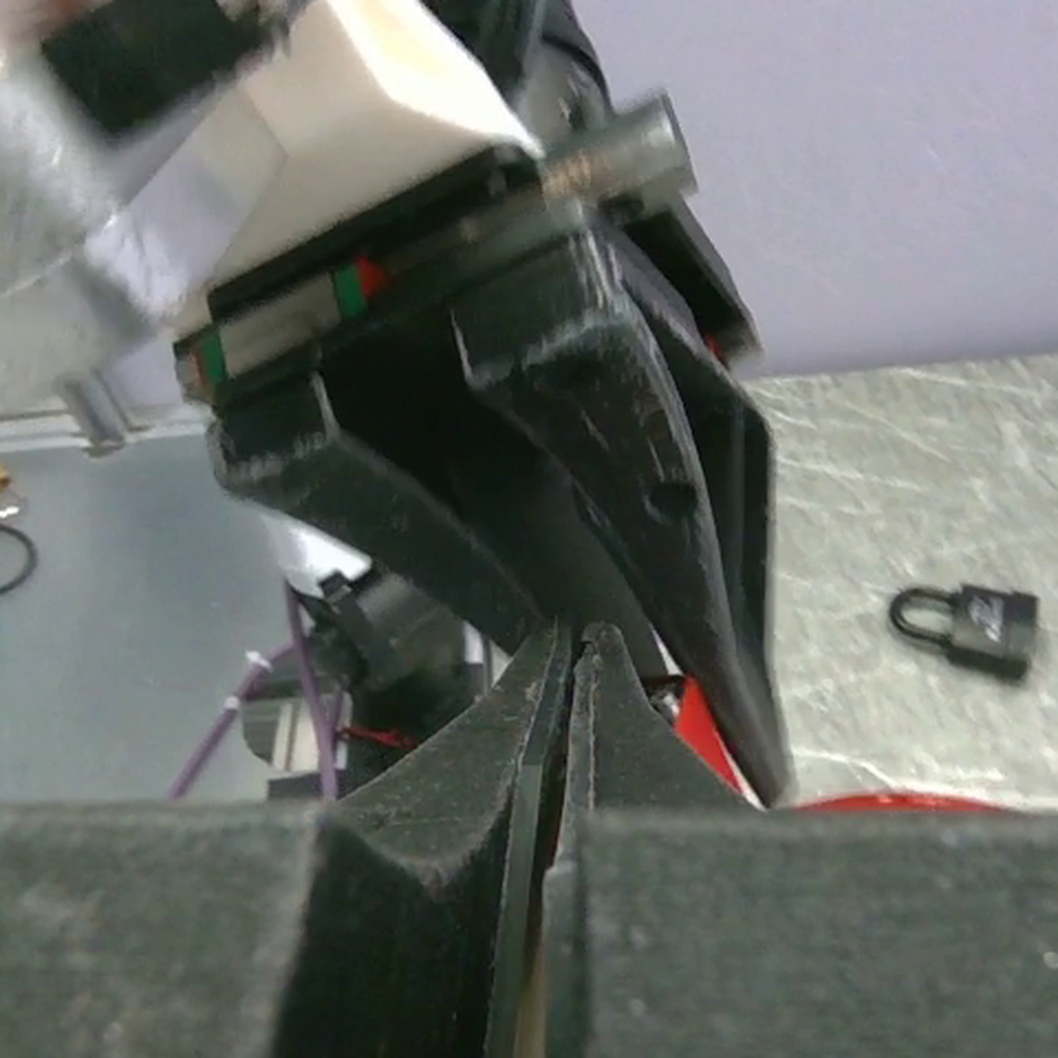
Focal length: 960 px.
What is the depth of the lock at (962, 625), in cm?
57.7
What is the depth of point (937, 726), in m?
0.58
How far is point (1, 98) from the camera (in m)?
0.07
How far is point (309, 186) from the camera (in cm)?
11.7
